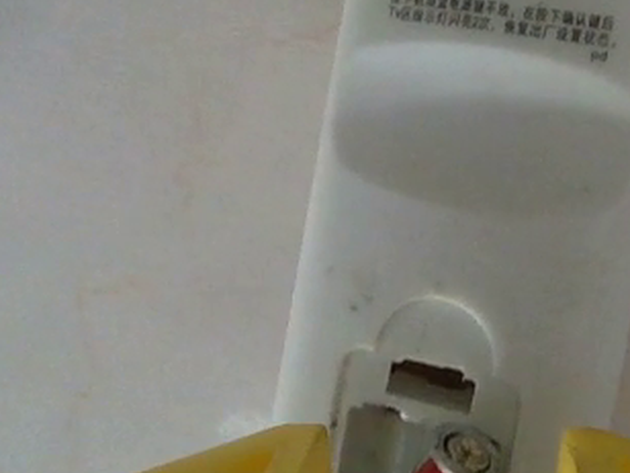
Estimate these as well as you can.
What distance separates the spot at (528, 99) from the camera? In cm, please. Roughly 10.2 cm.
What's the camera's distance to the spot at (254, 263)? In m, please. I'd say 0.139 m.
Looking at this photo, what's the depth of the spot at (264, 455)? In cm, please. Its depth is about 8.5 cm.
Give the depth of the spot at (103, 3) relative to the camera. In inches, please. Depth: 5.8 in.
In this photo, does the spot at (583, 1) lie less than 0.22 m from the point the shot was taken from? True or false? true
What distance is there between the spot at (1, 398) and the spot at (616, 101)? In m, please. Around 0.123 m, point to point.
